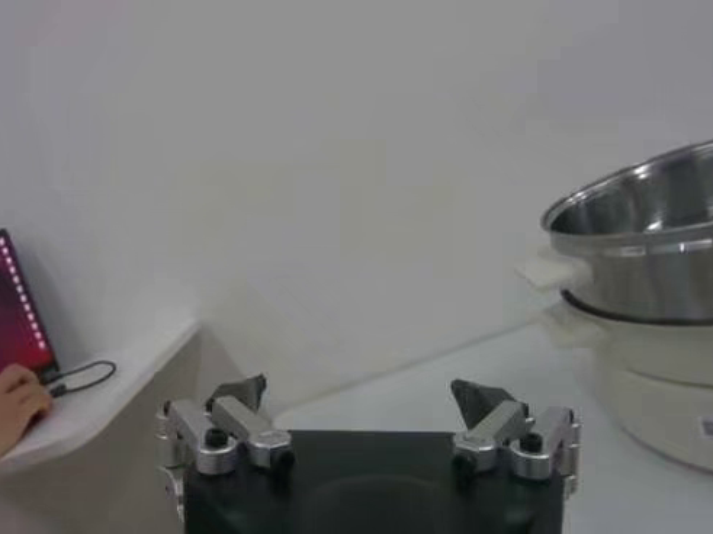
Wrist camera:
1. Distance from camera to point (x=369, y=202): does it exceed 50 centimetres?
Yes.
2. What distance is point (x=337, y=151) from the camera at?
73.3 centimetres.
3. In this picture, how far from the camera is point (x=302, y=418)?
78.1 centimetres.
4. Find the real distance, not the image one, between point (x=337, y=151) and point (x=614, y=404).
49.3 centimetres.
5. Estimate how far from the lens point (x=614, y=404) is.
47.1 centimetres.
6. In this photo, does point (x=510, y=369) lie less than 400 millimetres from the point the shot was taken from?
No.
